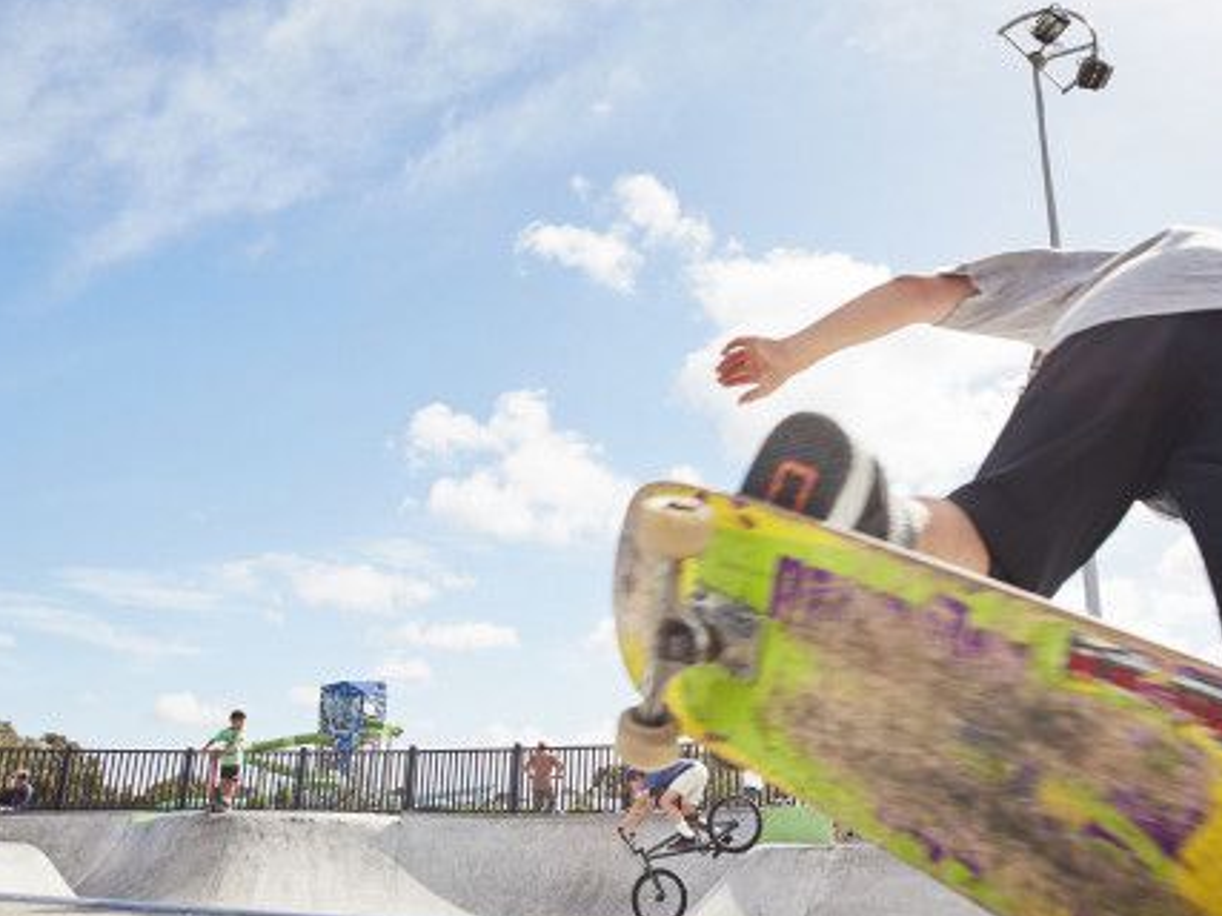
Between the point at (1083,791) and the black sneaker @ (819,476), the greater distance from the camera belongs to the black sneaker @ (819,476).
Seen from the camera, the point at (1005,519) lies at a depth of 104 centimeters.
The scene depth at the point at (1003,548) is 104 centimeters.
The black sneaker @ (819,476) and the point at (1003,548) sit about 16 centimeters from each other.
